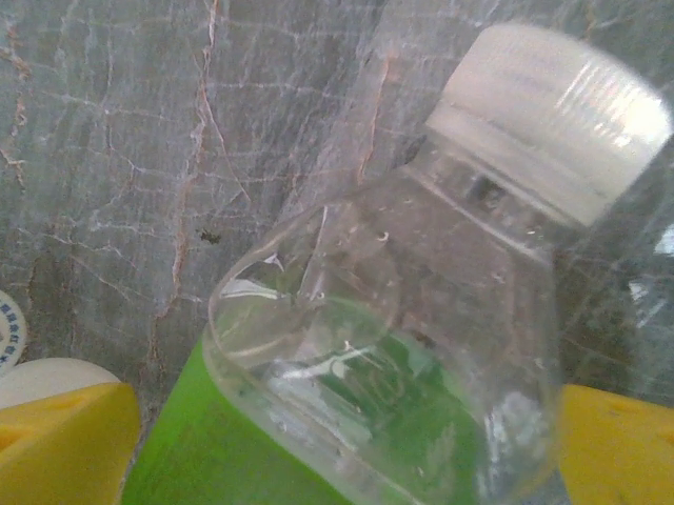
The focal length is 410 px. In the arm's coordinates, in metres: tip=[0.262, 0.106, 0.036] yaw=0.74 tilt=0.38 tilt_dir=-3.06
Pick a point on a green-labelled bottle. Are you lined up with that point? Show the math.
Green-labelled bottle: pixel (390, 348)
Where the gripper would land: (342, 403)
Offset right in the picture ≈ 0.010 m
Offset up in the picture ≈ 0.014 m
Picture right, in the arm's axes = (cos(yaw), sin(yaw)) = (cos(0.74), sin(0.74)) = (0.738, 0.674)
Picture up, in the arm's axes = (-sin(yaw), cos(yaw)) = (-0.674, 0.738)
Move = offset right × picture right + offset up × picture up = 0.010 × (0.738, 0.674) + 0.014 × (-0.674, 0.738) = (-0.002, 0.017) m
Goal = tip + move = (0.262, 0.106) + (-0.002, 0.017) = (0.260, 0.123) m
Length of the move = √((-0.002)² + 0.017²) = 0.017 m
Lined up (within 0.02 m)? 0.017 < 0.02, so yes
